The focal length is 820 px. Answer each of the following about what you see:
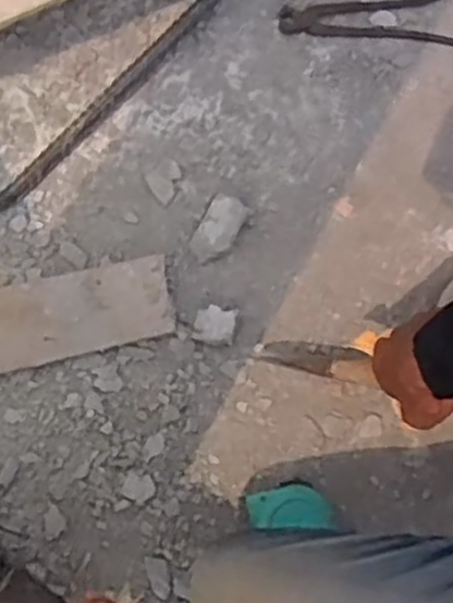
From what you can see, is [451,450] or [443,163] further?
[443,163]

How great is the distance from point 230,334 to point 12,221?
26.6 cm

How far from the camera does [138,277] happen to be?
833mm

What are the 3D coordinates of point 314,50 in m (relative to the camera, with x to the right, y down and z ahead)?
(0.101, -0.290, 0.940)

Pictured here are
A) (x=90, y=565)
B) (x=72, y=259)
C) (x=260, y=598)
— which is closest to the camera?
(x=260, y=598)

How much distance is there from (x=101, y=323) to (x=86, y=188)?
16.2 centimetres

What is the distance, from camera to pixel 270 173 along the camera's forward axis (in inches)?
35.42

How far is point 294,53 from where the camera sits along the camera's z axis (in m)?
0.939

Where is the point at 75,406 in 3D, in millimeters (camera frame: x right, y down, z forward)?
(-149, 104, 823)

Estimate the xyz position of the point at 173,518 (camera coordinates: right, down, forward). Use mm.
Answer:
(-50, 206, 795)

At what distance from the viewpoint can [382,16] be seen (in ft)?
3.118

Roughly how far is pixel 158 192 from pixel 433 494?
419 millimetres

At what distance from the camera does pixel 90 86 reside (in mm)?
933

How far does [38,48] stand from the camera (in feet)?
3.051

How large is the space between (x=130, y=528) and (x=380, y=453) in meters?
0.253

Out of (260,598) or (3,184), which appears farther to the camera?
(3,184)

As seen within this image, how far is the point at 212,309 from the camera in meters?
0.824

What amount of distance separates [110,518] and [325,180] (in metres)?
0.416

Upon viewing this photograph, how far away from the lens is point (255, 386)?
83.3cm

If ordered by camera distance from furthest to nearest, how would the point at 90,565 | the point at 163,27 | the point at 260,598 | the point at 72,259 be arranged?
1. the point at 163,27
2. the point at 72,259
3. the point at 90,565
4. the point at 260,598

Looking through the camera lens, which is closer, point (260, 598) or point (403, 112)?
point (260, 598)

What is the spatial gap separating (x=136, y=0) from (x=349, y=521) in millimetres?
627

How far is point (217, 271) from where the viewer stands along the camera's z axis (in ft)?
2.852
